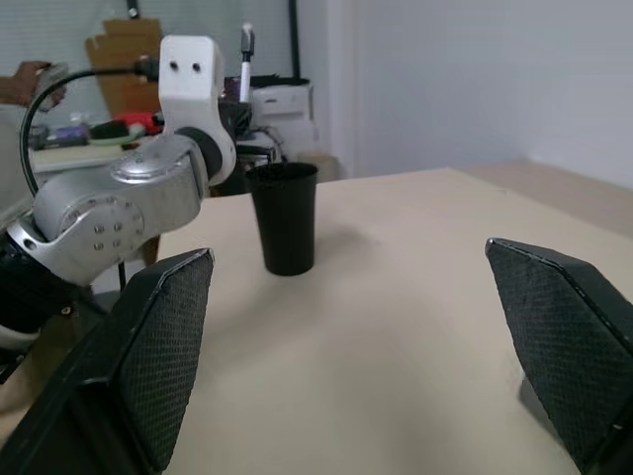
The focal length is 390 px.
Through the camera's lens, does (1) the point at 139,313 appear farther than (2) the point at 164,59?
No

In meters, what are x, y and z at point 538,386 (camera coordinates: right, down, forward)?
(0.046, 0.030, 0.078)

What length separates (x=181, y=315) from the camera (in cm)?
7.8

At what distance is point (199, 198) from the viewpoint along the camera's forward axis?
0.938ft

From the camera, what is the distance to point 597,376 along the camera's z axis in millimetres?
62

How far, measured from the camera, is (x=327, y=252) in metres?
0.49

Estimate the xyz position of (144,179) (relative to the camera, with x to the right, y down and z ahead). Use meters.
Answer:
(-0.106, -0.036, 0.248)

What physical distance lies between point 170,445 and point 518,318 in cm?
7.6

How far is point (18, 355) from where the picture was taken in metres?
0.24

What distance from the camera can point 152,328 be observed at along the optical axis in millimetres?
65

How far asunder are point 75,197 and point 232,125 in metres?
0.15

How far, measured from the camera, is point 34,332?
246 millimetres

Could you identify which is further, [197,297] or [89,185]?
[89,185]

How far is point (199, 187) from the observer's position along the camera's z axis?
0.935ft

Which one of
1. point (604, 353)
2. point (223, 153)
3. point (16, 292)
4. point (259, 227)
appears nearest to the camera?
point (604, 353)

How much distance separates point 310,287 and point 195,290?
1.097 ft

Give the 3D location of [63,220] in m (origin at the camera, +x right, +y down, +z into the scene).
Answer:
(-0.141, -0.009, 0.220)

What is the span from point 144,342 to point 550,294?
0.07 metres

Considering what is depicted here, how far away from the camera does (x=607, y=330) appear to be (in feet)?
0.20

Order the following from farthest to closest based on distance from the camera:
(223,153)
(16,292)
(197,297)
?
(223,153) → (16,292) → (197,297)

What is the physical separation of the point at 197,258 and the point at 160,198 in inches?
7.21

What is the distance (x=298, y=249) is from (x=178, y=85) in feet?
0.67

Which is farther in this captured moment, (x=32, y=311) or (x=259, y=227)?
(x=259, y=227)
